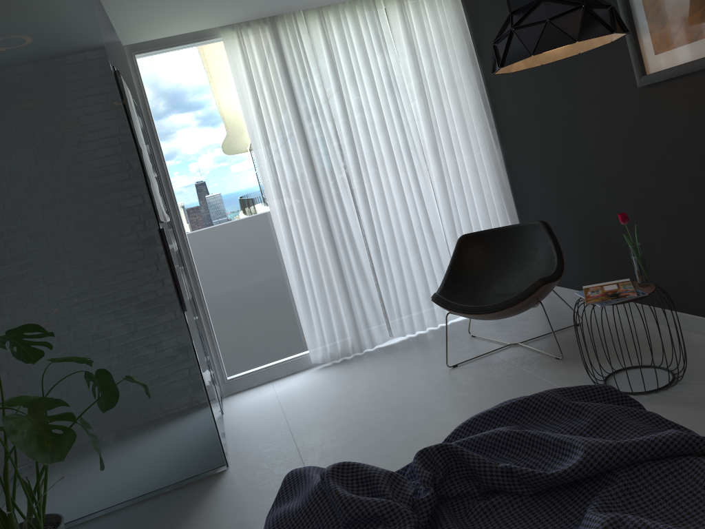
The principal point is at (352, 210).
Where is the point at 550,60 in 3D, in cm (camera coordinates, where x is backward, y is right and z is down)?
(-303, 99, -75)

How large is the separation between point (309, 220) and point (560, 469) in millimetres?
3243

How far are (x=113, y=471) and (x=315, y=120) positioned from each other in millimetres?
2531

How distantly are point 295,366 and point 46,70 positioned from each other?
101 inches

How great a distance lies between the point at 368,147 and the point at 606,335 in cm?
202

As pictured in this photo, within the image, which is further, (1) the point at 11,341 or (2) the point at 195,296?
(2) the point at 195,296

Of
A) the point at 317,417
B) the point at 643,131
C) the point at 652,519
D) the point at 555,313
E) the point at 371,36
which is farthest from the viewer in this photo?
the point at 371,36

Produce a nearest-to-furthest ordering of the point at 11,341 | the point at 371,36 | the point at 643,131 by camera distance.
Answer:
1. the point at 11,341
2. the point at 643,131
3. the point at 371,36

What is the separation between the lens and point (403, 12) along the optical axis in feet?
14.7

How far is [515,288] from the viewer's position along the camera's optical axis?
151 inches

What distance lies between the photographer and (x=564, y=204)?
409cm

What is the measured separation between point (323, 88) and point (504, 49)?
6.33 feet

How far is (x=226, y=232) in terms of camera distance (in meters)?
4.34

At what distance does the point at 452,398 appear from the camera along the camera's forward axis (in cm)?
323

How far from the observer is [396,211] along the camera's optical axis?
450 centimetres

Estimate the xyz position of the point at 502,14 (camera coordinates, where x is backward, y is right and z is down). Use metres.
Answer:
(-4.18, 1.03, -1.34)

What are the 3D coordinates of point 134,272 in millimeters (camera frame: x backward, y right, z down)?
(-3001, -1075, 307)

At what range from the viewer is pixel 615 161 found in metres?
3.48

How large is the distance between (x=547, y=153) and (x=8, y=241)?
324cm

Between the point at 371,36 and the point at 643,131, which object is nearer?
the point at 643,131

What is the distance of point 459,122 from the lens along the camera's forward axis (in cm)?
463

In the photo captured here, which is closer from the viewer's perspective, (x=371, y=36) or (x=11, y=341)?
(x=11, y=341)

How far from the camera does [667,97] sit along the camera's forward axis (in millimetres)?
2988
